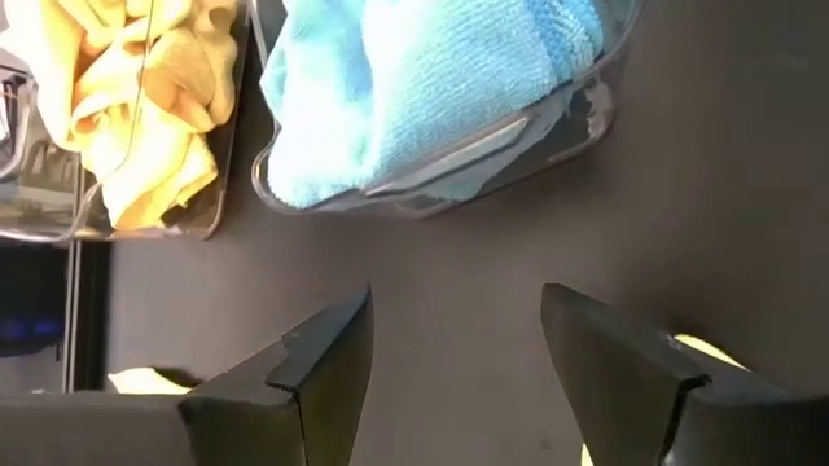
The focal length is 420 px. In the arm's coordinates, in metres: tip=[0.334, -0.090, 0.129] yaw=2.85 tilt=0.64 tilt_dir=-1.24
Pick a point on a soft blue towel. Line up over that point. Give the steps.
Soft blue towel: at (395, 73)
Going straight down, the gripper lands at: (535, 306)
Gap right in the image ≈ -0.020 m
Gap up in the image ≈ 0.073 m
Image right, in the arm's axes = (cos(yaw), sin(yaw)) = (cos(2.85), sin(2.85)) = (-0.958, 0.287)
Image up, in the arm's axes = (-sin(yaw), cos(yaw)) = (-0.287, -0.958)
Move = gap right × image right + gap up × image up = -0.020 × (-0.958, 0.287) + 0.073 × (-0.287, -0.958) = (-0.002, -0.076) m
Goal = tip + move = (0.334, -0.090) + (-0.002, -0.076) = (0.332, -0.166) m
Length of the move = √((-0.002)² + (-0.076)²) = 0.076 m
Already lined up (within 0.02 m)? 0.076 ≥ 0.02, so no
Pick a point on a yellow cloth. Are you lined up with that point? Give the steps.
Yellow cloth: at (134, 124)
Going straight down, the gripper lands at: (535, 306)
Gap right in the image ≈ -0.277 m
Gap up in the image ≈ 0.135 m
Image right, in the arm's axes = (cos(yaw), sin(yaw)) = (cos(2.85), sin(2.85)) = (-0.958, 0.287)
Image up, in the arm's axes = (-sin(yaw), cos(yaw)) = (-0.287, -0.958)
Move = gap right × image right + gap up × image up = -0.277 × (-0.958, 0.287) + 0.135 × (-0.287, -0.958) = (0.227, -0.209) m
Goal = tip + move = (0.334, -0.090) + (0.227, -0.209) = (0.561, -0.299) m
Length of the move = √(0.227² + (-0.209)²) = 0.309 m
Lined up (within 0.02 m)? 0.309 ≥ 0.02, so no
